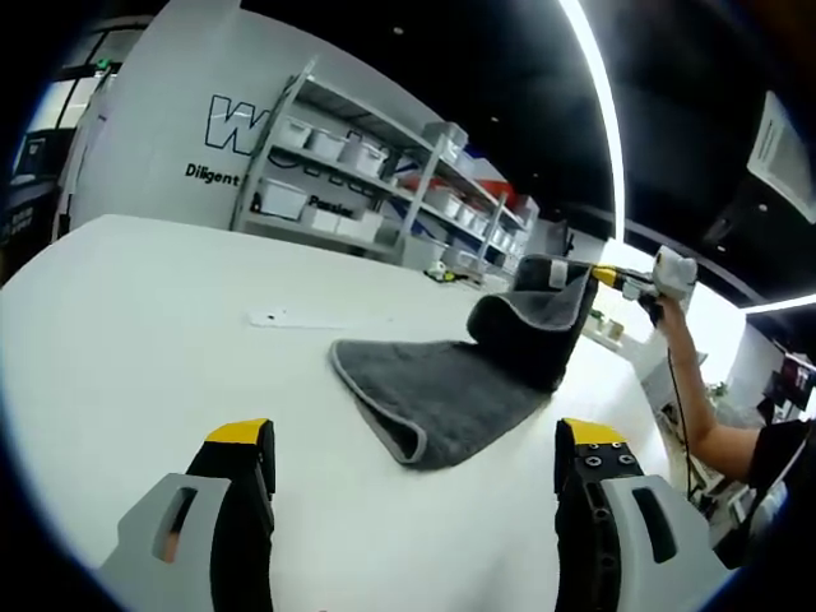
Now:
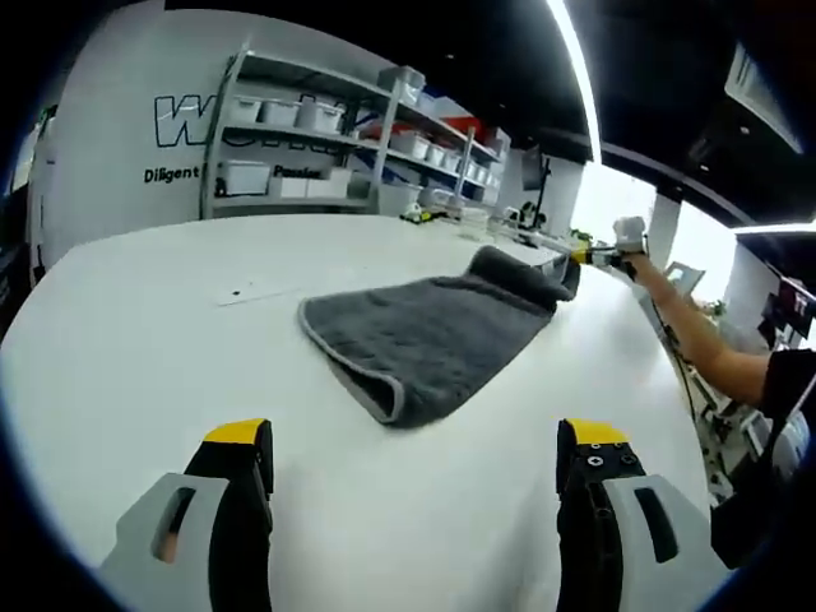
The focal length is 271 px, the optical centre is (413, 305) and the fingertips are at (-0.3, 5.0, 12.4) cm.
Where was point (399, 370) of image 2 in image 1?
[420, 419]
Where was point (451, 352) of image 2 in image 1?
[465, 411]
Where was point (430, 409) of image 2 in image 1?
[444, 457]
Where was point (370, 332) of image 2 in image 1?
[395, 381]
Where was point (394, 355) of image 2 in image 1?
[416, 406]
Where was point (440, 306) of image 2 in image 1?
[457, 369]
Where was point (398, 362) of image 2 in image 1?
[419, 412]
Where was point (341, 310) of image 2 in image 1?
[369, 356]
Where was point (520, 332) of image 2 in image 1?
[524, 403]
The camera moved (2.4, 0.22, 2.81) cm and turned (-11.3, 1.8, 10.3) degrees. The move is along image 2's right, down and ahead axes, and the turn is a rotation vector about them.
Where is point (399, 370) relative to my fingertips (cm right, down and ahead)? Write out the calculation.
Match in image 1: (420, 419)
Lens distortion: too large to triangulate
Depth by eye: about 21.9 cm
Right of the camera: about -1.1 cm
Down from the camera: about 5.4 cm
From the fingertips = (right, down, depth) - fingertips = (-1.1, 5.4, 21.9) - (-0.3, 5.0, 12.4) = (-0.8, 0.4, 9.5) cm
Between the fingers? no
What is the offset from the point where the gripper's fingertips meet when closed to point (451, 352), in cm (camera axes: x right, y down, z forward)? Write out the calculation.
Match in image 1: (465, 411)
Lens distortion: too large to triangulate
Depth by eye: about 26.4 cm
Right of the camera: about 3.8 cm
Down from the camera: about 4.7 cm
From the fingertips = (right, down, depth) - fingertips = (3.8, 4.7, 26.4) - (-0.3, 5.0, 12.4) = (4.1, -0.3, 14.0) cm
Between the fingers? no
